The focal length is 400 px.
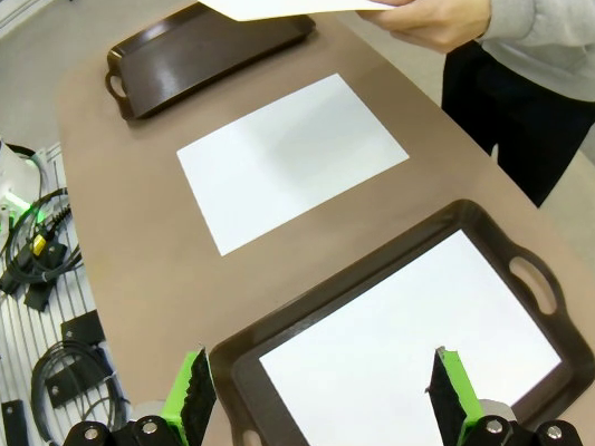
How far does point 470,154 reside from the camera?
1.779 feet

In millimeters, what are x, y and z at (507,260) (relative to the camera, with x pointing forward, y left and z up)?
(451, -260, -45)

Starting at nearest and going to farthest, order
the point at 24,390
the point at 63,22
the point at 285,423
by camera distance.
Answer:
the point at 285,423 < the point at 24,390 < the point at 63,22

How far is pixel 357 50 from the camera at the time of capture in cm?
67.6

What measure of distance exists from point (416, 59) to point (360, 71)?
146.9cm

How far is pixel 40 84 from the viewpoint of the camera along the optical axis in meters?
2.310

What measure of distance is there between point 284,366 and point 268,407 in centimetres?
5.2

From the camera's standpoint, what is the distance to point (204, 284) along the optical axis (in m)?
0.516

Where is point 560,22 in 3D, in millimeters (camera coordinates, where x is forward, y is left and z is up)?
(321, -273, 215)

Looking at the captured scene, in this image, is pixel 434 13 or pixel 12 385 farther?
pixel 12 385

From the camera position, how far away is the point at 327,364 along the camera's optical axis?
0.439 meters

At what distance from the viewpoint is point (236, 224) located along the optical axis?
55.0 cm

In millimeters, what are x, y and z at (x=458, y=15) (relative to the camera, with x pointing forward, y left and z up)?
(318, -146, 195)

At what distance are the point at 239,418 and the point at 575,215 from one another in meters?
1.593

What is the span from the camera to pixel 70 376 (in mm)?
618

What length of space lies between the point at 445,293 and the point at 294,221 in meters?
0.218

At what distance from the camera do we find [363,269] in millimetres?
487

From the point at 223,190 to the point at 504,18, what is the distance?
0.429 meters

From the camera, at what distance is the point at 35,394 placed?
0.612 meters

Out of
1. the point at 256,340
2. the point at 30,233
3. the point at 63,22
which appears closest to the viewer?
the point at 256,340

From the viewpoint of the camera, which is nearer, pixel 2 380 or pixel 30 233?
pixel 2 380

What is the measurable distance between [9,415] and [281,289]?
0.650 metres

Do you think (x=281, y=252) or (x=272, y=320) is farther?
(x=281, y=252)
